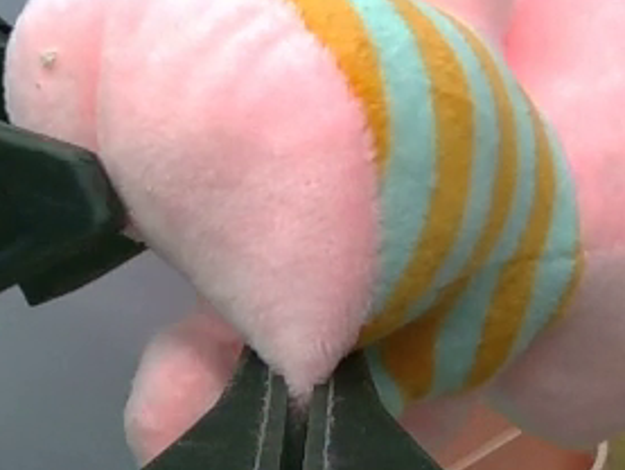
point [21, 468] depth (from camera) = 25.7 inches.
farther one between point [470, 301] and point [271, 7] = Point [470, 301].
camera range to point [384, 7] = 5.0 inches.
